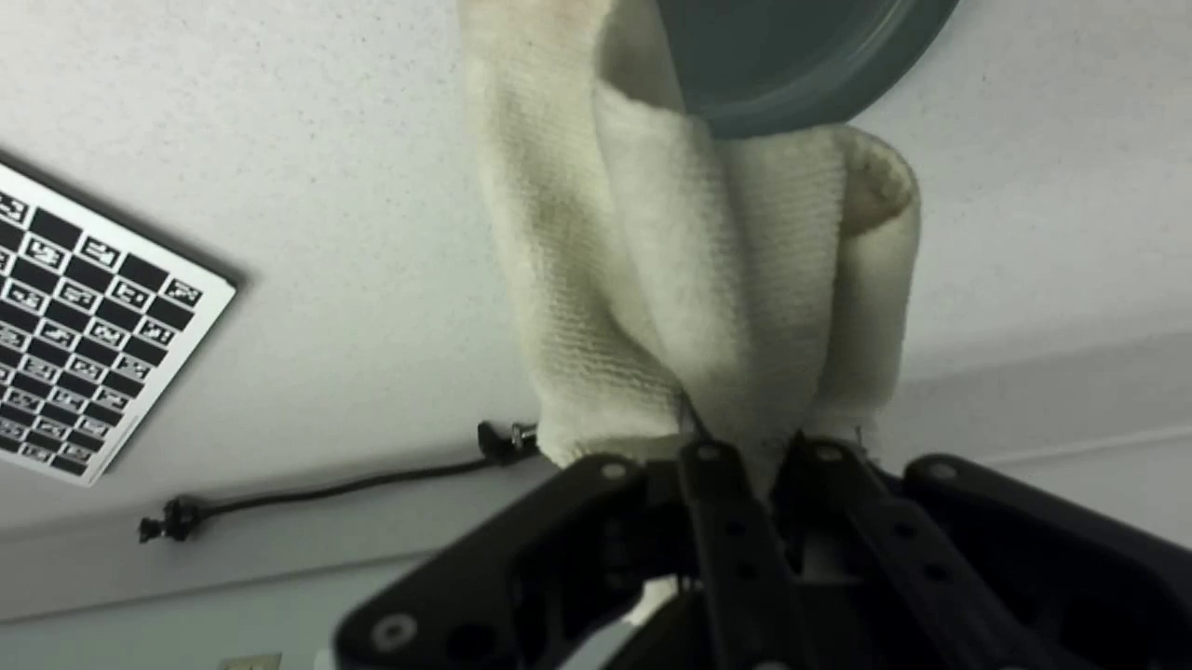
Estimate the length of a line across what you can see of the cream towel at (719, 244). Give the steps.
Actual size ≈ 9.3 cm
Edge pixels: (497, 244), (916, 244)
Size in pixels = 916 - 497 = 419 px
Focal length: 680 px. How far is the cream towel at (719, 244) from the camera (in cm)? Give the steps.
Depth = focal length × actual size / size in pixels = 680 × 9.3 / 419 = 15.1 cm
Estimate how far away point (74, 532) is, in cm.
90.3
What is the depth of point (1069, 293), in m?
0.593
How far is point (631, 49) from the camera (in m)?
0.149
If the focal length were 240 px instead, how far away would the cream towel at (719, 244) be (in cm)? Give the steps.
Depth = focal length × actual size / size in pixels = 240 × 9.3 / 419 = 5.3 cm
